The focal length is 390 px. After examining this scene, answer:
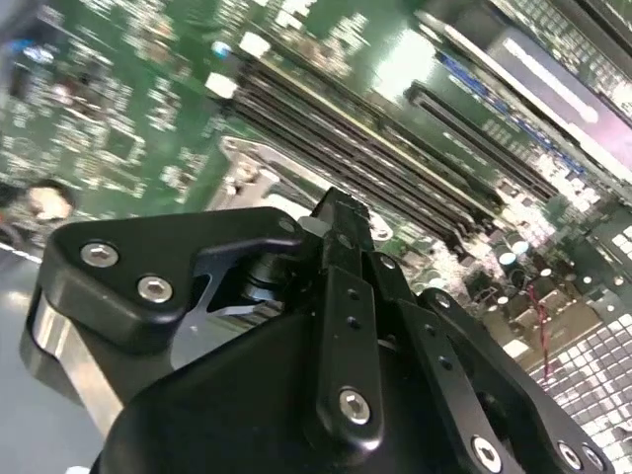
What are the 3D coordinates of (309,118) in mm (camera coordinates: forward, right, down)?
(182, -2, -53)

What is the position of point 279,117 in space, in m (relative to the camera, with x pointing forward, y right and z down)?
(0.180, -0.016, -0.054)

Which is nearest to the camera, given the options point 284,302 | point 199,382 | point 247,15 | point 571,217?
point 199,382

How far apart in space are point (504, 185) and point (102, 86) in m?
0.200

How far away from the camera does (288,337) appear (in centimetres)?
8.3

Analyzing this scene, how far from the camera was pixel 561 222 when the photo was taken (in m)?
0.215

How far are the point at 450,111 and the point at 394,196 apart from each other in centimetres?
5.0

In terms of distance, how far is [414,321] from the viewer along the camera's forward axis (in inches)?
3.80

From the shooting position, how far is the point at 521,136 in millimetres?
188

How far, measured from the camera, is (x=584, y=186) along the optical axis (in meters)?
0.203

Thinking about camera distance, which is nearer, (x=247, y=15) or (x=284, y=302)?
(x=284, y=302)

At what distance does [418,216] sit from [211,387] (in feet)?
0.556

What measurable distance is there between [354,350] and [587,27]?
0.171 meters

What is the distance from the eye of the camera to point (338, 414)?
0.203 ft

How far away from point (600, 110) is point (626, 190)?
0.032 meters

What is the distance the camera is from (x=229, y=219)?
0.341 ft

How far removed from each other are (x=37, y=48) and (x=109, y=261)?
0.495 feet

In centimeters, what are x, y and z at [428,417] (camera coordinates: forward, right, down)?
(7.4, 2.2, 3.5)

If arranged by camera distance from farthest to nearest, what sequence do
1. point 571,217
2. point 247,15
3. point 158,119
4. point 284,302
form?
point 571,217 > point 158,119 > point 247,15 > point 284,302

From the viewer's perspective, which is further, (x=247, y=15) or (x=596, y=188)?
(x=596, y=188)

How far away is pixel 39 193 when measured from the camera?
20.2cm

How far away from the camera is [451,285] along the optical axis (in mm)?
243

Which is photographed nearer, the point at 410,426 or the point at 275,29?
the point at 410,426
